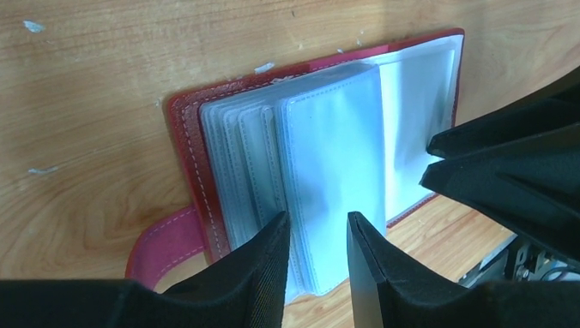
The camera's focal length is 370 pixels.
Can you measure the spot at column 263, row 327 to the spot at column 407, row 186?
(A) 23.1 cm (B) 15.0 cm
B
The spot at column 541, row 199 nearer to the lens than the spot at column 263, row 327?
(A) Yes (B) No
B
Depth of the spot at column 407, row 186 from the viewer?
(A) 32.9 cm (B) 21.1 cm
B
